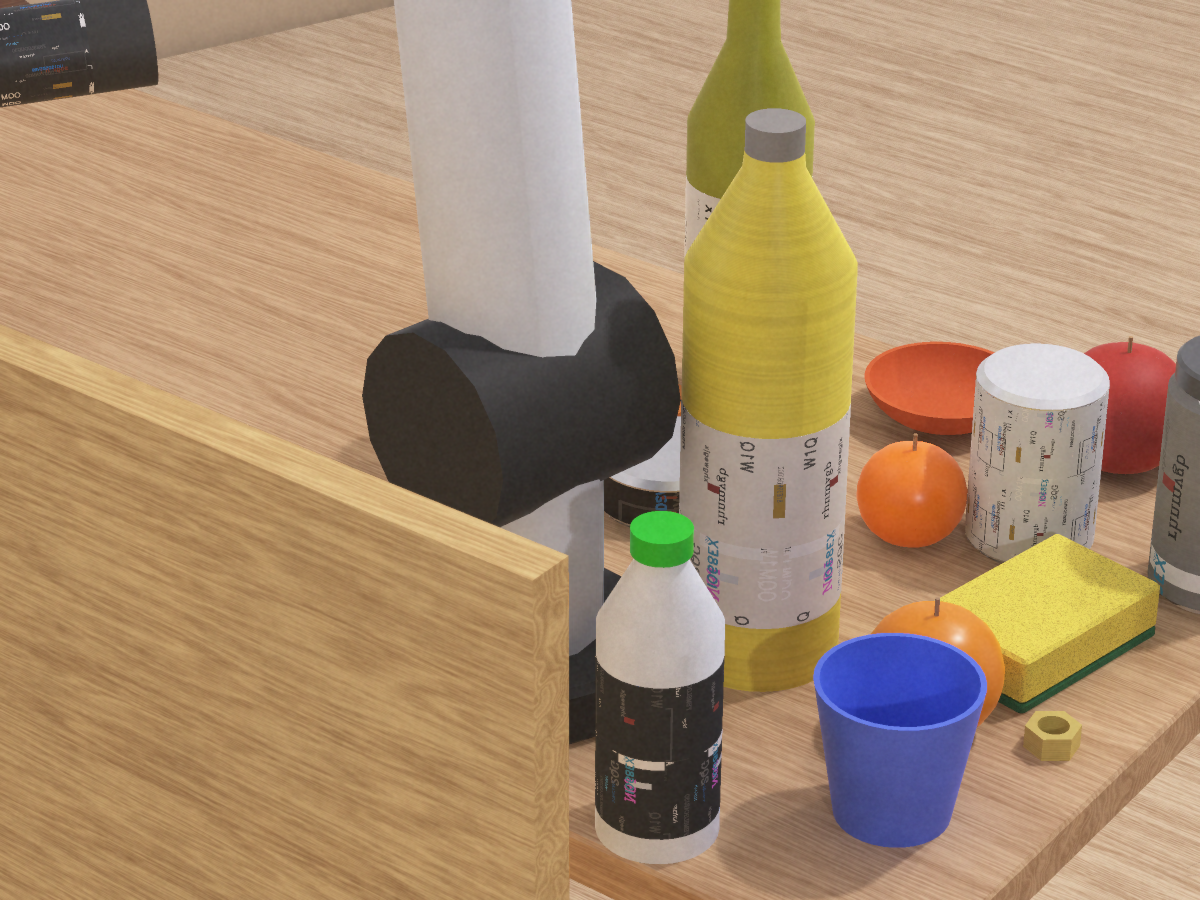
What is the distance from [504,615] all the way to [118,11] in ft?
3.04

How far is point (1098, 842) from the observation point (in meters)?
2.65

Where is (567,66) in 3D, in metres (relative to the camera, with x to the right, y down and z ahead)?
(-0.016, -0.184, 1.454)

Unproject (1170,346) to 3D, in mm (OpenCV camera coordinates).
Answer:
(647, -117, 3445)

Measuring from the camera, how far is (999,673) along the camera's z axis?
1.56 meters

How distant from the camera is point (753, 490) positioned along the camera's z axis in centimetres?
155.5

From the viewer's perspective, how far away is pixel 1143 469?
1.80m

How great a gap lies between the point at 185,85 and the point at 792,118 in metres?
2.68

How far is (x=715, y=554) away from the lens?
1.58m

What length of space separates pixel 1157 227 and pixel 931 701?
228.3 centimetres

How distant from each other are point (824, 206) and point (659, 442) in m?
0.15

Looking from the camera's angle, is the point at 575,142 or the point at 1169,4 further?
the point at 1169,4

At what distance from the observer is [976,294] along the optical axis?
355.6 cm

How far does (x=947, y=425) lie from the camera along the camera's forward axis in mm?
1827

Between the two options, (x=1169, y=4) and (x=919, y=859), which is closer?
(x=919, y=859)

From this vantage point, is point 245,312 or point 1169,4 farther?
point 1169,4

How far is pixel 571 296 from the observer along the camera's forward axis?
1491mm
